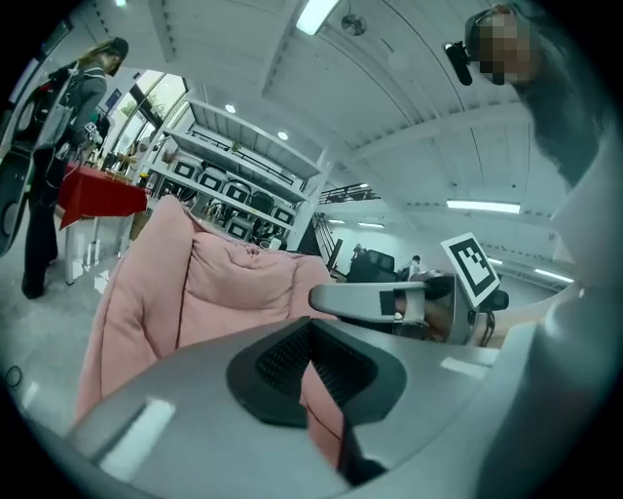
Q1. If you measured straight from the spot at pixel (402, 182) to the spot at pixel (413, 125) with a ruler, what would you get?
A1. 1.5 m

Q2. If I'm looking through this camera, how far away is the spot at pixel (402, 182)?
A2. 2.8 m

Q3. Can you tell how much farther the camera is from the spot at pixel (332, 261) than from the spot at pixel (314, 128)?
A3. 3.2 m

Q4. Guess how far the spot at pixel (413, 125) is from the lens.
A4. 1.4 m

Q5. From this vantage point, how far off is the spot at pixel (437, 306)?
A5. 0.1 m

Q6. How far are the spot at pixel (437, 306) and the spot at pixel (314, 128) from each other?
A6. 3.0 m

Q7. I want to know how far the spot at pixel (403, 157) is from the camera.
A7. 2.1 m

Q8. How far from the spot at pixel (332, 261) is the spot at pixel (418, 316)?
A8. 5.3 m

